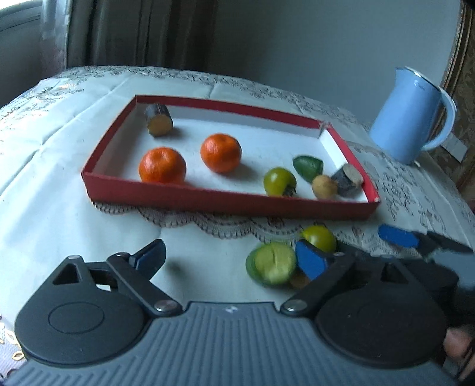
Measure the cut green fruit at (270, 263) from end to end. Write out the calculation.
Actual size ~ 3.5 cm
Opposite edges: (245, 263), (296, 263)
Size in pixels = 296 - 245 = 51 px
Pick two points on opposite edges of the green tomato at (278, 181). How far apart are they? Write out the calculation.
Actual size ~ 3.4 cm
Opposite edges: (263, 181), (296, 181)
Size in pixels = 296 - 263 = 33 px
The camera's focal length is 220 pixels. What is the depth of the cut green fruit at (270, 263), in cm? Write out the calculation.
Distance = focal length * actual size / size in pixels = 220 * 3.5 / 51 = 15.1 cm
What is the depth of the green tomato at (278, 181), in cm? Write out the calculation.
Distance = focal length * actual size / size in pixels = 220 * 3.4 / 33 = 22.7 cm
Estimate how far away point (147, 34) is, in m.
0.684
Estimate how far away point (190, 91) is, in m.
0.412
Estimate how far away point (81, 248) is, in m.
0.142
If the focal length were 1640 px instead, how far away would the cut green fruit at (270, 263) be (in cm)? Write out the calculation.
Distance = focal length * actual size / size in pixels = 1640 * 3.5 / 51 = 112.5 cm
